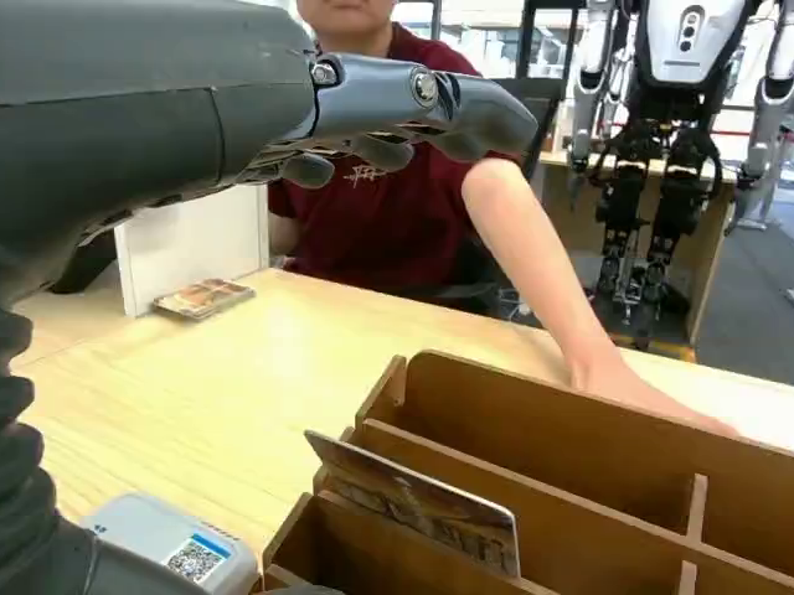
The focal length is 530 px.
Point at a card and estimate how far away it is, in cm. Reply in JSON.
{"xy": [418, 502], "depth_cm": 12.4}
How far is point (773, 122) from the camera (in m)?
1.492
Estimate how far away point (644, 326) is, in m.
1.952
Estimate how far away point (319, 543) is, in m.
0.156
